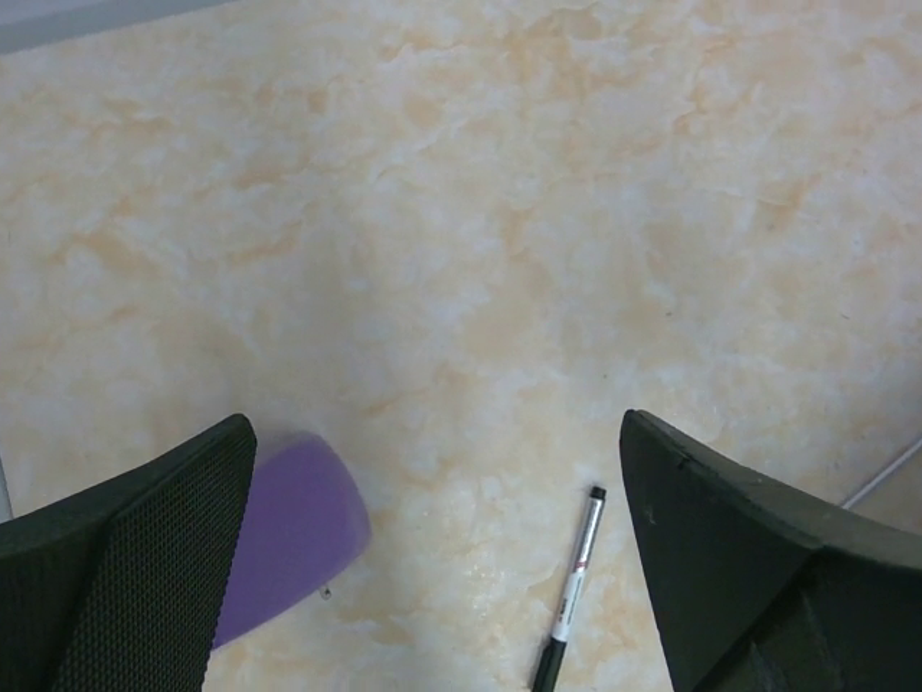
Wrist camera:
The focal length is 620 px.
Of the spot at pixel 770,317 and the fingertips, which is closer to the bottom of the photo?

the fingertips

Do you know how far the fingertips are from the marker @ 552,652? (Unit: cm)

31.4

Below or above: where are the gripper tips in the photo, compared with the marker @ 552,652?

above

